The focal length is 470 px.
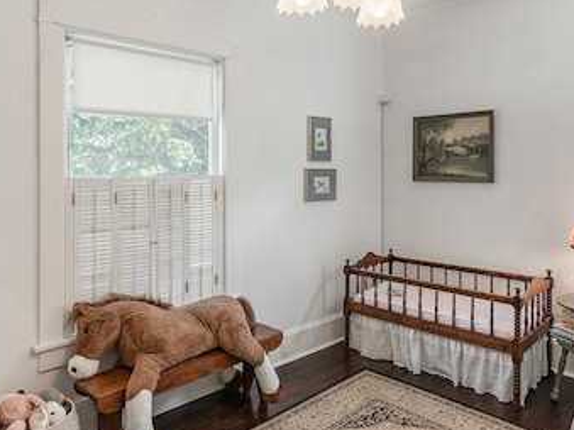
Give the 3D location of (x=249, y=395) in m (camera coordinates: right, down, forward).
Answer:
(-0.22, 1.11, 3.06)

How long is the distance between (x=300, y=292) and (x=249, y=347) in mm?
1014

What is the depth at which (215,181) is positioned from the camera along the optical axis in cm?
308

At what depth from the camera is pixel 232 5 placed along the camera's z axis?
3048mm

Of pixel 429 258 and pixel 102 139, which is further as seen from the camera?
pixel 429 258

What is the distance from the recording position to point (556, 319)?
10.6 feet

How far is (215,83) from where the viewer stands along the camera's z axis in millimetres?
3081

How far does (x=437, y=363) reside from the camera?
10.9 ft

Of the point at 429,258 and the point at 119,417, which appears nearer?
the point at 119,417

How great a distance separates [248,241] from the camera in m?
3.30

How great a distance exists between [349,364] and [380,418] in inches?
30.0

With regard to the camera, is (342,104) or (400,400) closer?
(400,400)

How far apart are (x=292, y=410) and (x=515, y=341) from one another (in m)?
1.41

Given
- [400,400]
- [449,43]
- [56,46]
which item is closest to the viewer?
[56,46]

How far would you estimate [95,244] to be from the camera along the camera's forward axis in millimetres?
2616

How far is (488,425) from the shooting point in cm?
270

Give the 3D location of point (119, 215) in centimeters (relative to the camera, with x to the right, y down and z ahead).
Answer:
(-94, -1, 269)

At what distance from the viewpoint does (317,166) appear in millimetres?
3707

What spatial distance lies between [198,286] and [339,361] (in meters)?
1.27

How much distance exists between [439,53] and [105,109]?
105 inches

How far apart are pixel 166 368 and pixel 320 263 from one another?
163 centimetres

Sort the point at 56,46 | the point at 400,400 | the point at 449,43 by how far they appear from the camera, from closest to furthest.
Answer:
the point at 56,46 < the point at 400,400 < the point at 449,43

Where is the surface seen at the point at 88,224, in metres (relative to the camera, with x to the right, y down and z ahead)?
(-1.06, 0.04, 2.58)
